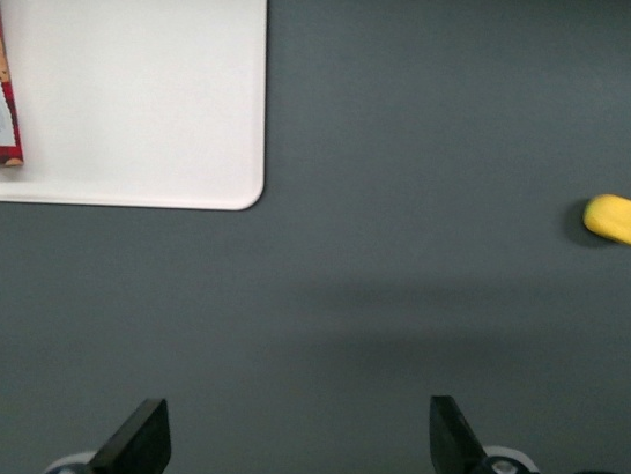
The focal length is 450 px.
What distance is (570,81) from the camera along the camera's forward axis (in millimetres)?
532

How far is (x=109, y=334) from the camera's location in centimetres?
57.5

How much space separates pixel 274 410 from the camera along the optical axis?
596 millimetres

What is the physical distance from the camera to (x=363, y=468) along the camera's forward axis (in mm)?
613

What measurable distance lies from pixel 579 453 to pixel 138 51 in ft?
2.56

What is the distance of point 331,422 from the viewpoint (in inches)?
23.60

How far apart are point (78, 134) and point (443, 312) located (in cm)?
49.7

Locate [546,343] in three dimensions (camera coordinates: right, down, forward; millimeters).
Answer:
(309, 143, 583)

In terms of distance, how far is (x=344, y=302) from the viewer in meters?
0.57

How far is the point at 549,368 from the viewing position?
1.930 feet

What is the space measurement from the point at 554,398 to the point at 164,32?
0.68 m

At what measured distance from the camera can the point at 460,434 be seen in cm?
11.7

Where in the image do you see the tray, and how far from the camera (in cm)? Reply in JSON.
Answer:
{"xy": [151, 100], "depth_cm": 53.3}

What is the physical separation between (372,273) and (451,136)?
19.2 centimetres

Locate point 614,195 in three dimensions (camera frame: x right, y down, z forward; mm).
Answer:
(375, -51, 550)
